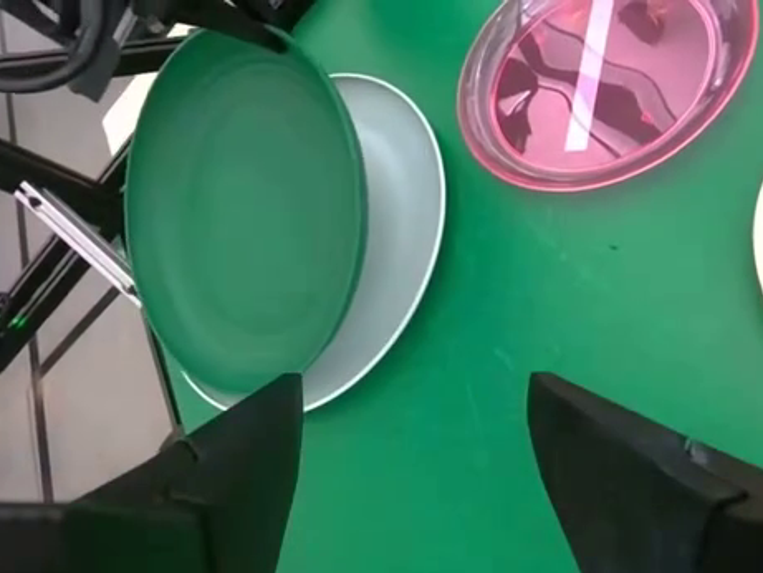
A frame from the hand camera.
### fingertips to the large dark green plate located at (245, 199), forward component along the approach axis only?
about 0.283 m

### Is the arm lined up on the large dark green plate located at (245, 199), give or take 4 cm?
no

